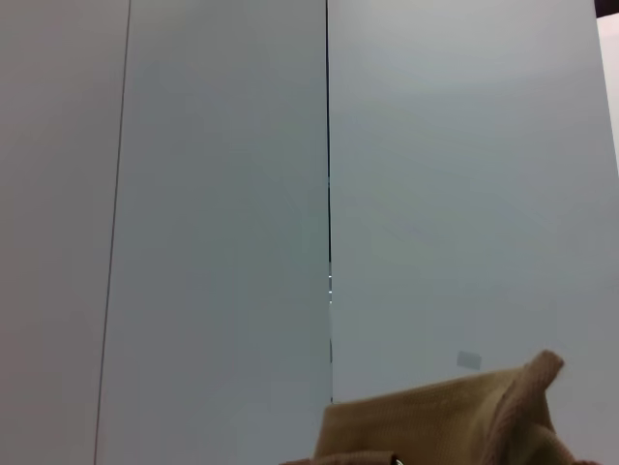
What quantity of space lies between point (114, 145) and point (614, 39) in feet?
8.575

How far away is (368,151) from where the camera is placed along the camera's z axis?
946 millimetres

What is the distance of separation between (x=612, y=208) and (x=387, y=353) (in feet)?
1.171

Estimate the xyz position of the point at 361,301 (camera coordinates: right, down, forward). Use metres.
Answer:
(0.089, 0.102, 0.897)

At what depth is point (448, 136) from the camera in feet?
2.908

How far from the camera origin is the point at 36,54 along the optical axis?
1.791ft

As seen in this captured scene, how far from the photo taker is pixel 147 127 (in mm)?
653

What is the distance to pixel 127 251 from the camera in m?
0.602

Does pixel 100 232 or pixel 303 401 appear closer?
pixel 100 232

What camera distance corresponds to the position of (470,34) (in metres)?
0.902

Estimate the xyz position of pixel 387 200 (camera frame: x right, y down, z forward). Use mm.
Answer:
(131, -54, 913)

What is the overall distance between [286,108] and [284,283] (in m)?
0.271

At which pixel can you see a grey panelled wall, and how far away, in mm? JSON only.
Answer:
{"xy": [222, 193], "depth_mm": 746}

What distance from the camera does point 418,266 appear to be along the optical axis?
34.12 inches

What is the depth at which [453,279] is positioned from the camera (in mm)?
839

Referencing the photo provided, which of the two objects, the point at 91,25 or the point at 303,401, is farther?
the point at 303,401

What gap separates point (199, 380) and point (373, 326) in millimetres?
311

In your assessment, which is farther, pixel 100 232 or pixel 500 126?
pixel 500 126
